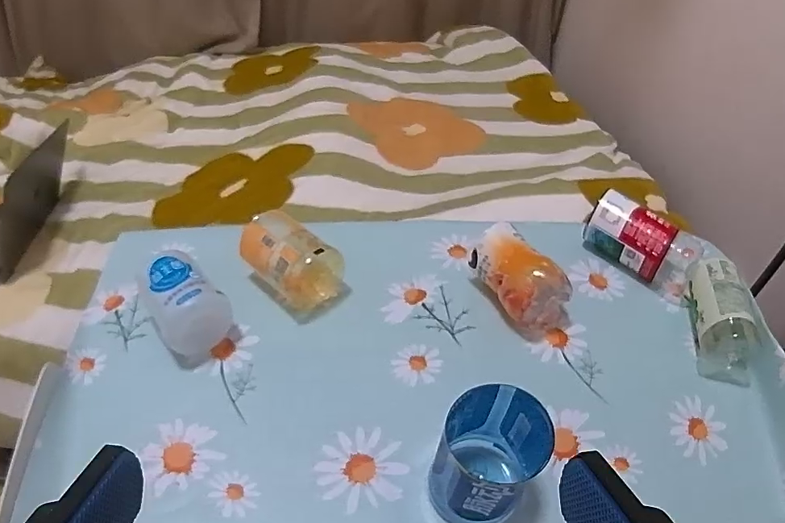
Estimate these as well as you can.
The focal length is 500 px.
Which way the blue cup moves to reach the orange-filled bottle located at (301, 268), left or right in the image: left.
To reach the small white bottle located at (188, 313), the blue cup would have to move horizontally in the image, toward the left.
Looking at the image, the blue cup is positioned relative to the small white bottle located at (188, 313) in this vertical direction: down.
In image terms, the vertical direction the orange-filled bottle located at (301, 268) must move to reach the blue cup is down.
